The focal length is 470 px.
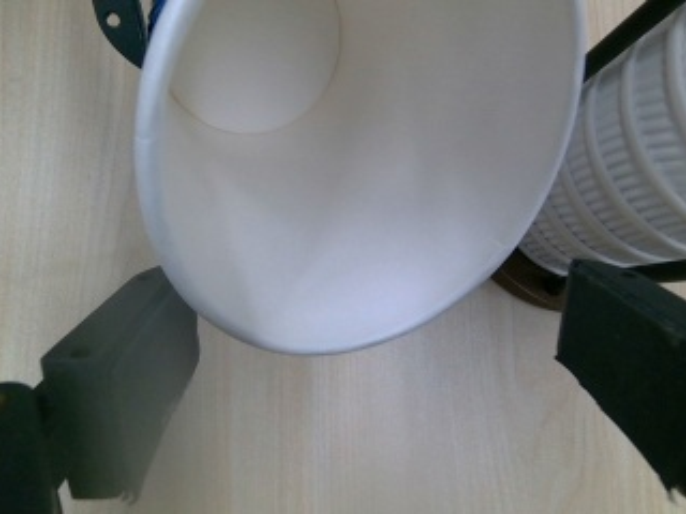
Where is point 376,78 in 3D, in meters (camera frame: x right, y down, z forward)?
(0.009, -0.048, 0.124)

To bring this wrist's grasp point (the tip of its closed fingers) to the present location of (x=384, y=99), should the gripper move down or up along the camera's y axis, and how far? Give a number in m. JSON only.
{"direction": "up", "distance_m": 0.050}

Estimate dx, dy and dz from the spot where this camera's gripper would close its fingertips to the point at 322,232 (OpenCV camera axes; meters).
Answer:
(-0.012, -0.014, 0.003)

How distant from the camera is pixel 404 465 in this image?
0.628 ft

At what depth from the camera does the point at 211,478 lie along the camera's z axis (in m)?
0.180

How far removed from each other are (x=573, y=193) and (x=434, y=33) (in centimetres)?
8.0

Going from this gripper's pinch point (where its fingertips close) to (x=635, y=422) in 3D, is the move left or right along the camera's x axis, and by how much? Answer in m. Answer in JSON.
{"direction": "right", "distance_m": 0.041}

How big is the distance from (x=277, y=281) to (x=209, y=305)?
0.96 inches

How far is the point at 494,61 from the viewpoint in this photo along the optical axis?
0.315 ft

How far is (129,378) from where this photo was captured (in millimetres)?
65

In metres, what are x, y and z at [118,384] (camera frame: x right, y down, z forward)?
(-0.030, 0.017, 0.062)

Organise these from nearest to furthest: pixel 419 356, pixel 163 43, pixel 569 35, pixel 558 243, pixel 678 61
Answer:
pixel 163 43 < pixel 569 35 < pixel 678 61 < pixel 558 243 < pixel 419 356

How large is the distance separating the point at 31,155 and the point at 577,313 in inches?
7.96

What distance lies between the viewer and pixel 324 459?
187 mm

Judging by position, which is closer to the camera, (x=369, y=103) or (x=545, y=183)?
(x=545, y=183)

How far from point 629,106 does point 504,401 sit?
0.128m

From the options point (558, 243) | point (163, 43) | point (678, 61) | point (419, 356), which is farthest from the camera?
point (419, 356)

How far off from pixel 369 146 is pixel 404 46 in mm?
26

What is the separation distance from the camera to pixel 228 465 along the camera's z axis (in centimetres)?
18.1

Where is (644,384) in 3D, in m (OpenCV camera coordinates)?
(0.047, 0.020, 0.074)

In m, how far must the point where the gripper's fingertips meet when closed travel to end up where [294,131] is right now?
0.057

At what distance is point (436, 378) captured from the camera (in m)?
0.198

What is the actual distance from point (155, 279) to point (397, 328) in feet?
0.162

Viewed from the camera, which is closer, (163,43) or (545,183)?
(163,43)

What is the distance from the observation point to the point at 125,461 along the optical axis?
0.065 m

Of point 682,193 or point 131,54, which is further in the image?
point 682,193

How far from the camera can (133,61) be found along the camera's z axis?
10.0 centimetres
